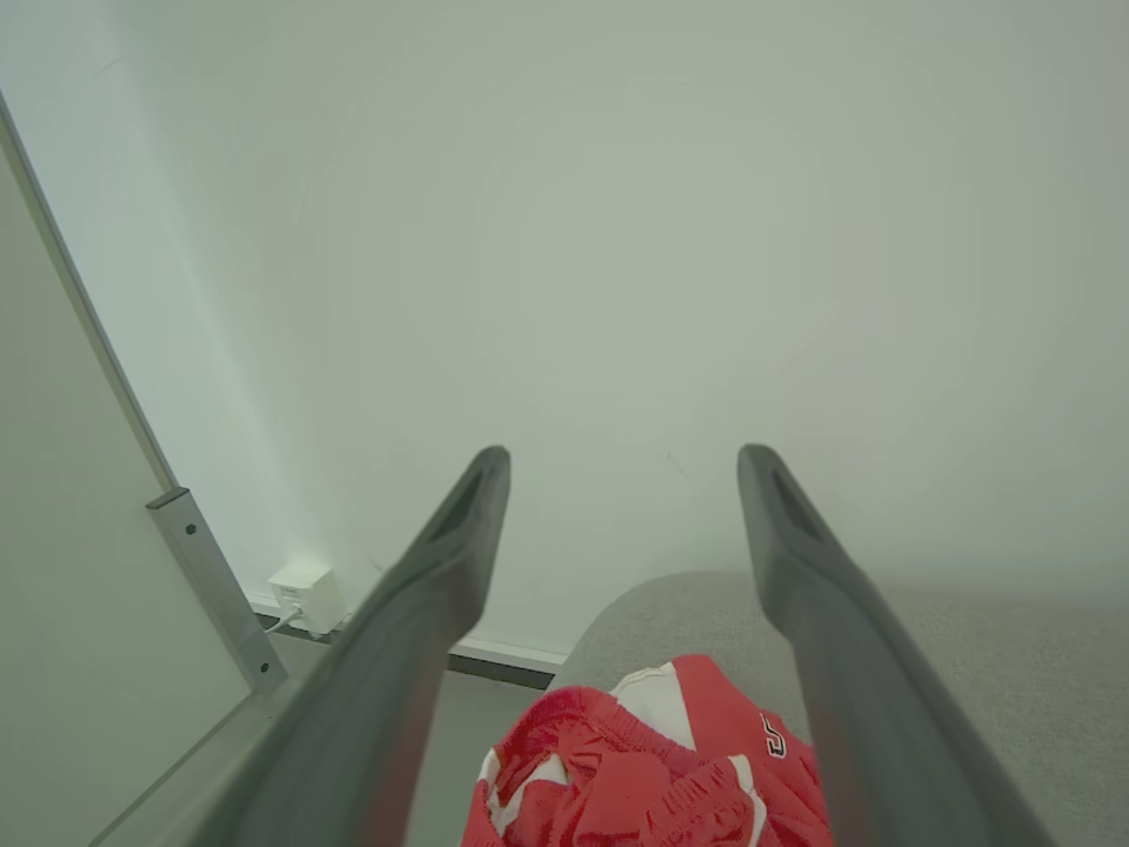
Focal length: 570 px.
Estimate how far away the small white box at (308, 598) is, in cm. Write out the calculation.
Actual size ≈ 11.8 cm
Endpoints: (296, 563), (321, 634)
Size in the image = √((321 - 296)² + (634 - 563)²) = 75 px
Depth = focal length × actual size / size in the image = 570 × 11.8 / 75 = 89.7 cm
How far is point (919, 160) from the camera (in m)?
0.414
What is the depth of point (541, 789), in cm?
27.5
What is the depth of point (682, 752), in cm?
26.6
